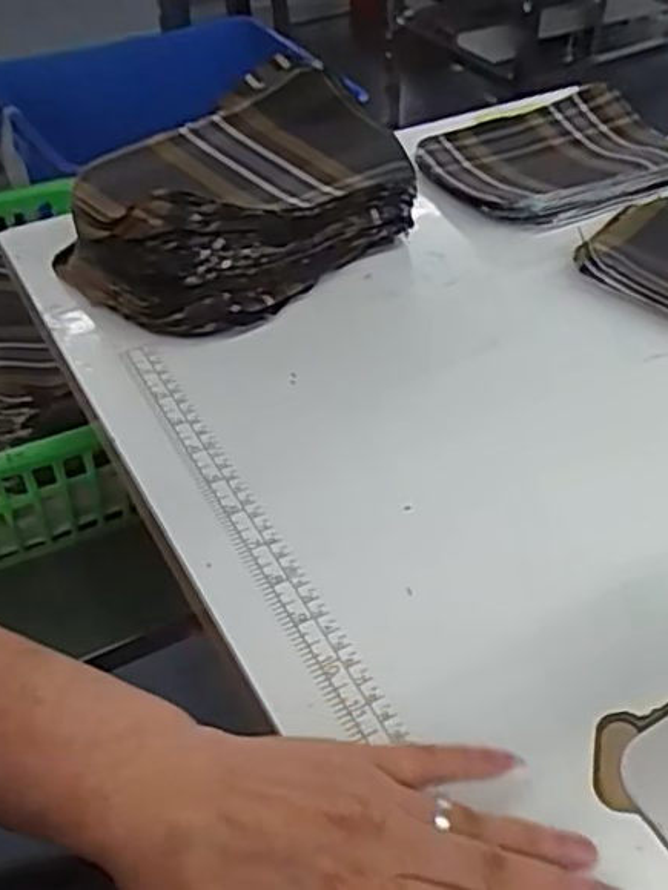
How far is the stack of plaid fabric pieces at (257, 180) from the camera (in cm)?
58.8
